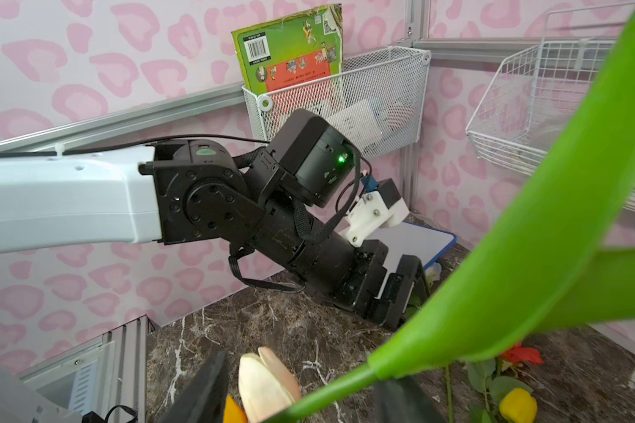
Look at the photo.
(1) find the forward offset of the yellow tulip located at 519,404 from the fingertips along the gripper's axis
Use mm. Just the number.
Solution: 162
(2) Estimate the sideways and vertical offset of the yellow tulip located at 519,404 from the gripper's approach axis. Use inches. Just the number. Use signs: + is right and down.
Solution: 11.4, 11.4
